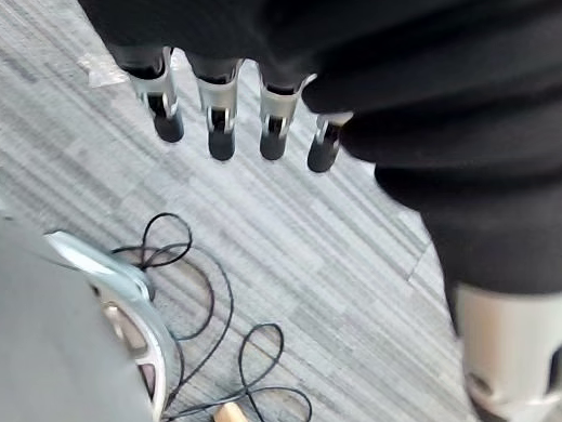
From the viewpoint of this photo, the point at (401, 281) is 750mm away.
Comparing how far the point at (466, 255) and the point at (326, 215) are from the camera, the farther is the point at (326, 215).
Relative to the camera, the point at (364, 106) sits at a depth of 54mm.
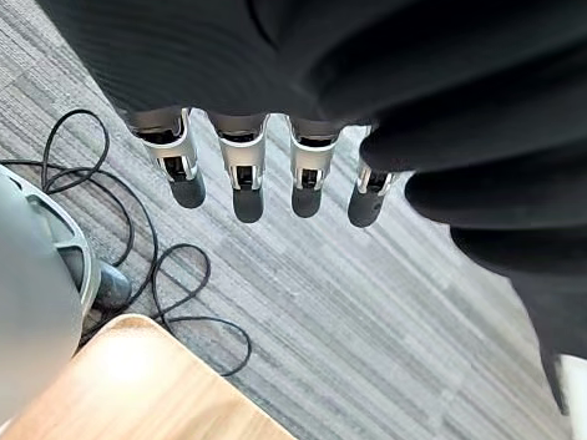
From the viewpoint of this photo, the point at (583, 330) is 75mm away.
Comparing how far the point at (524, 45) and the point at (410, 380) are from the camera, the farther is the point at (410, 380).
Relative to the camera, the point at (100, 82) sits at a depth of 82mm.
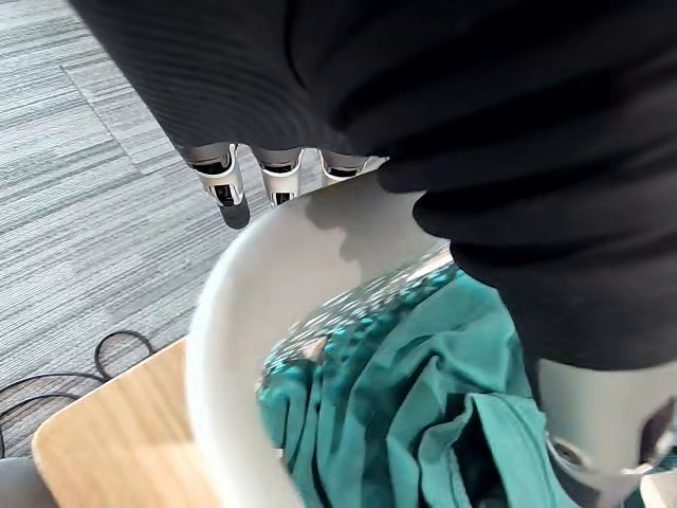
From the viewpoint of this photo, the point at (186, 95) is 64mm away.
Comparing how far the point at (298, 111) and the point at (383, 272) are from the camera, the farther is the point at (383, 272).
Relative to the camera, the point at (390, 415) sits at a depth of 176mm.
